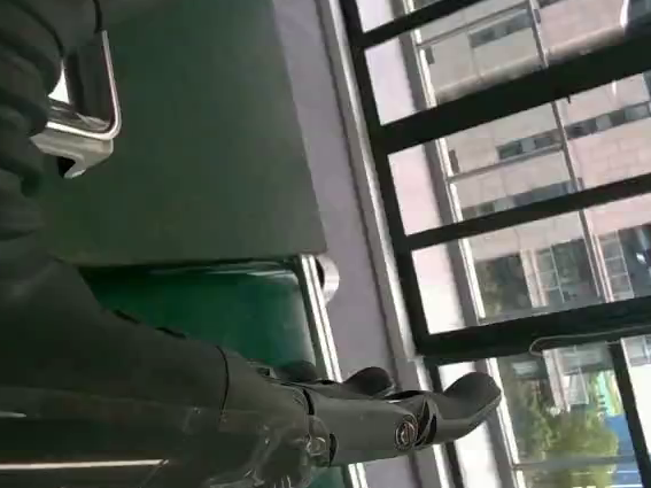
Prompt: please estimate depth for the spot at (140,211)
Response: 44.5 centimetres from the camera.

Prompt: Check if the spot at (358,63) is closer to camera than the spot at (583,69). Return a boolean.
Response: false

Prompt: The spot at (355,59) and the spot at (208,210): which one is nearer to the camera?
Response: Should be the spot at (208,210).

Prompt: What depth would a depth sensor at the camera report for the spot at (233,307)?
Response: 61.5 centimetres from the camera.

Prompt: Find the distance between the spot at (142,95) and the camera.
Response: Looks like 48.1 centimetres.

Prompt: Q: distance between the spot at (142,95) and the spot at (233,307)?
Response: Best guess: 25.9 centimetres.

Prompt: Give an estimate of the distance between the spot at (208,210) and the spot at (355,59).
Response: Estimated: 230.5 centimetres.

